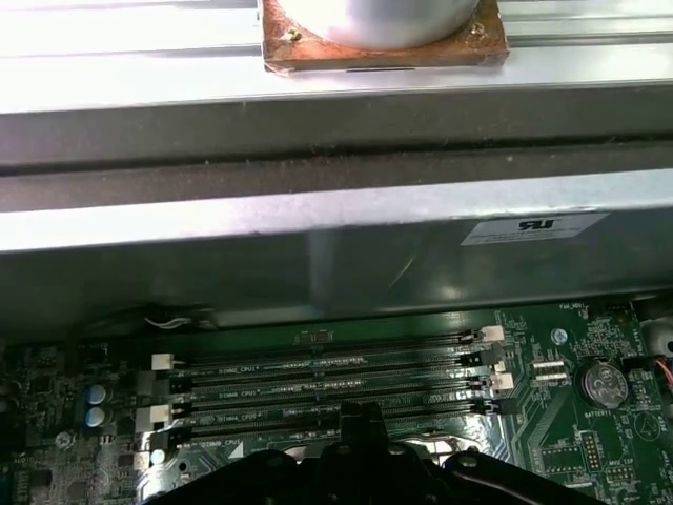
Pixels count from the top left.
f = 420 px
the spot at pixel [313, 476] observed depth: 0.097m
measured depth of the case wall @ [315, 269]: 0.125m
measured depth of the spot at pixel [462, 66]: 0.269m
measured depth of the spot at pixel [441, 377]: 0.191m
